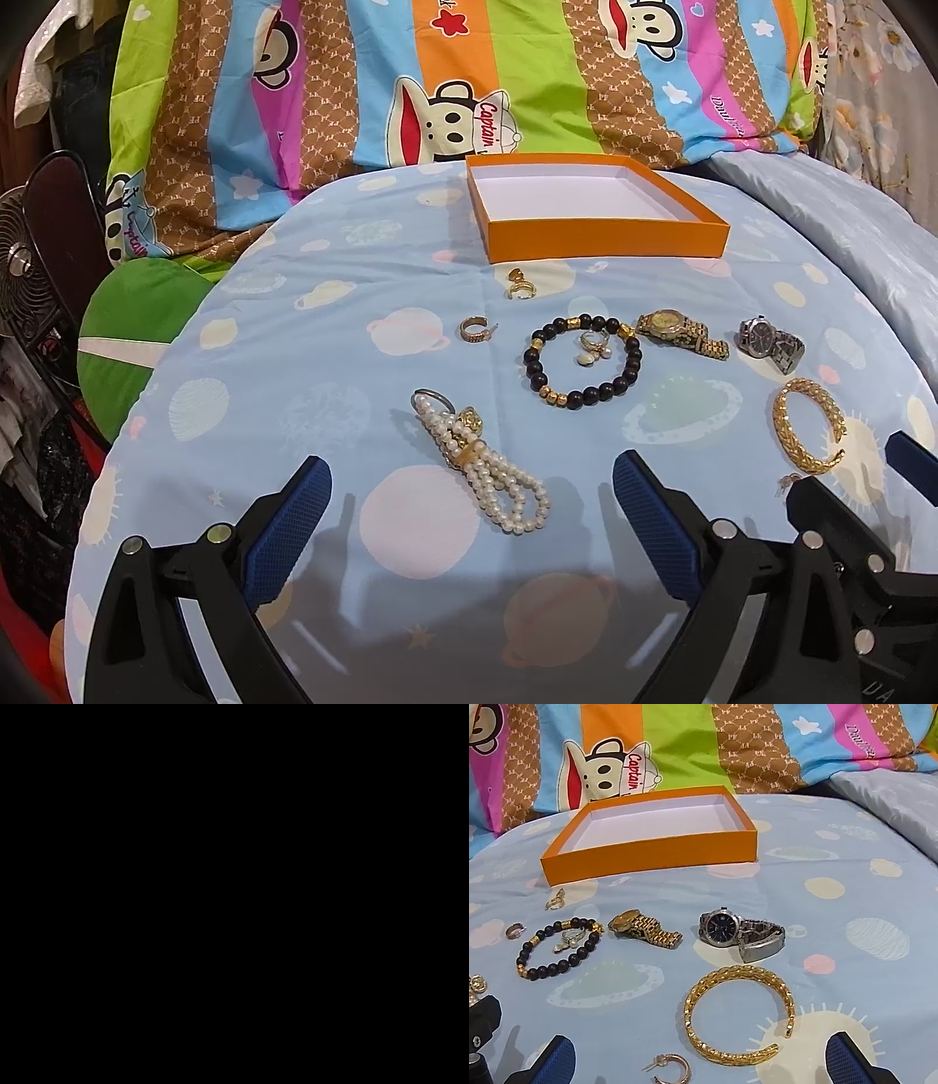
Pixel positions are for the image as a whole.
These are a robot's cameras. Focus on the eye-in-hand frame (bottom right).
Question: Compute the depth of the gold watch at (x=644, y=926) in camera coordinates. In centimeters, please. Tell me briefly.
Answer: Somewhere near 20.6 cm.

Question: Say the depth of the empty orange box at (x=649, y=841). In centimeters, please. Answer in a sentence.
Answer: It's roughly 27.8 cm from the lens.

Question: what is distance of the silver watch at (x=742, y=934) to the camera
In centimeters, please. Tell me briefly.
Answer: Approximately 19.4 cm.

